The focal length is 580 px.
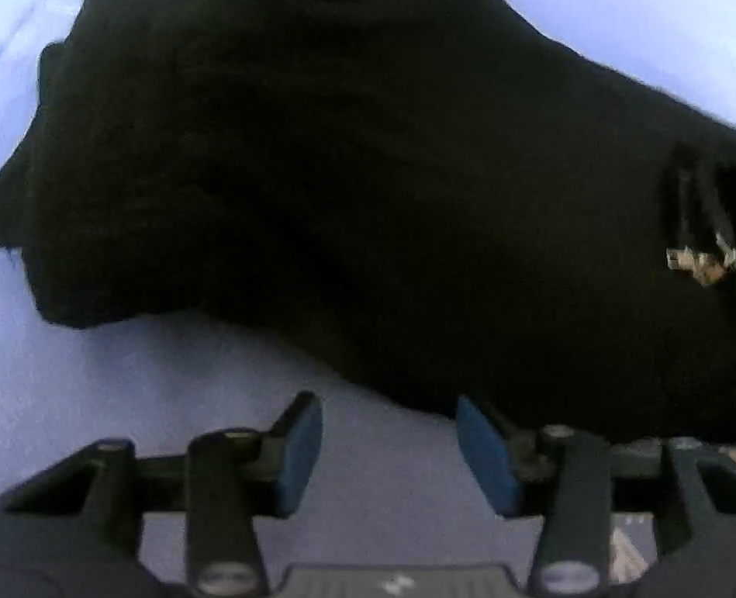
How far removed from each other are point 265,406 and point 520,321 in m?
0.089

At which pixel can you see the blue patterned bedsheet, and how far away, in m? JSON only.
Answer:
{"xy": [244, 367], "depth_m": 0.186}

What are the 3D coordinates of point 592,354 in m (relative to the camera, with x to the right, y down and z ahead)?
(0.080, 0.021, 0.195)

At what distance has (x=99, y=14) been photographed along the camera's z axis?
0.599ft

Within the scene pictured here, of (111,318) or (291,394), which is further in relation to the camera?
(291,394)

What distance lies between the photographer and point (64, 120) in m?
0.160

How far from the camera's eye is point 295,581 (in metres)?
0.061

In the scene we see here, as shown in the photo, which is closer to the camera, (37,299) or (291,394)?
(37,299)

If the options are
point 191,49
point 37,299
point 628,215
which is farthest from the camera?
point 628,215

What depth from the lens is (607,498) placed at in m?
0.076

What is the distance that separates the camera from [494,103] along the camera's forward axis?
237 mm

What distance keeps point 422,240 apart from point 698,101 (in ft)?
1.017

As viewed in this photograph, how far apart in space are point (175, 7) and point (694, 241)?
251 mm

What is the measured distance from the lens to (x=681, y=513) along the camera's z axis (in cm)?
7.1

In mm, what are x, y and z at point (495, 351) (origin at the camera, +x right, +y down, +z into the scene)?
(42, 18, 186)

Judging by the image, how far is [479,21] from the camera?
0.246 metres

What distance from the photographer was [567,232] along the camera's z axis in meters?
0.210

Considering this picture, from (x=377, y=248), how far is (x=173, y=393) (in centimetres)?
8.0
